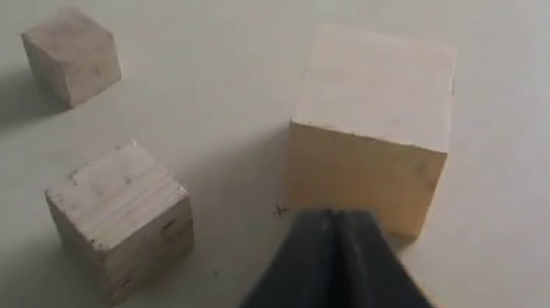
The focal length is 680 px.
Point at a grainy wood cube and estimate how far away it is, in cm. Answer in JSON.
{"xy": [121, 214], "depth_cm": 33.0}
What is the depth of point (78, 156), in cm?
41.0
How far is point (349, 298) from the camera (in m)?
0.090
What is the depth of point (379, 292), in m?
0.088
